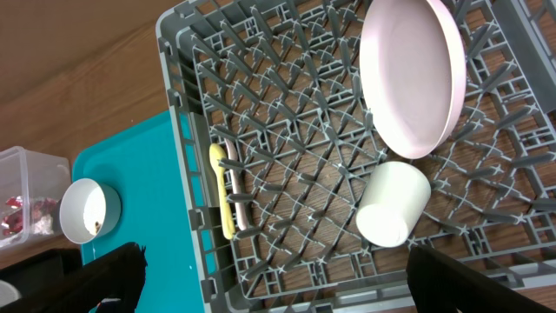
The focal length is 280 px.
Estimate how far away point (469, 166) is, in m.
0.374
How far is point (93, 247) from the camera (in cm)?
56.3
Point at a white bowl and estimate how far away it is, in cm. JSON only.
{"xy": [88, 191], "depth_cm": 56.8}
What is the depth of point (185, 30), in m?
0.492
